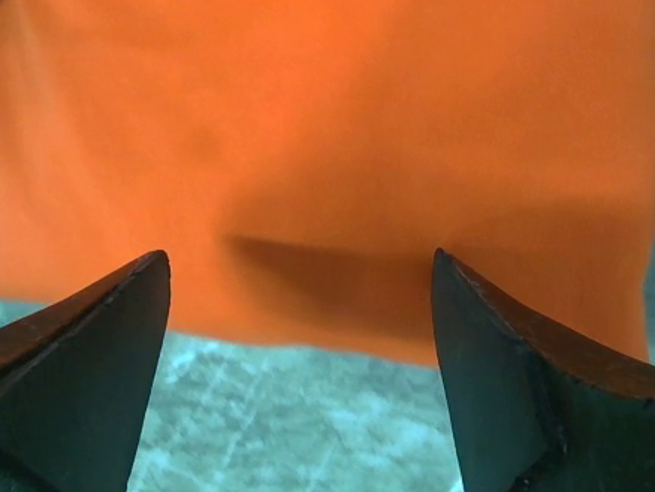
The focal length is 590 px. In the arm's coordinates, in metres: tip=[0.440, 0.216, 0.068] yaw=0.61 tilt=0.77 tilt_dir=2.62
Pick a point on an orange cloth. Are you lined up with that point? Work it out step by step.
Orange cloth: at (298, 65)
Going straight down, the gripper lands at: (328, 244)
Error right in the image ≈ -0.011 m
Error up in the image ≈ 0.050 m
Image right, in the arm's axes = (cos(yaw), sin(yaw)) = (cos(0.61), sin(0.61)) = (0.820, 0.573)
Image up, in the arm's axes = (-sin(yaw), cos(yaw)) = (-0.573, 0.820)
Move = error right * image right + error up * image up = -0.011 * (0.820, 0.573) + 0.050 * (-0.573, 0.820) = (-0.038, 0.035) m
New position = tip + move = (0.440, 0.216) + (-0.038, 0.035) = (0.402, 0.251) m
Length of the move = sqrt((-0.038)^2 + 0.035^2) = 0.052 m
Lined up (within 0.02 m)? 0.052 >= 0.02, so no
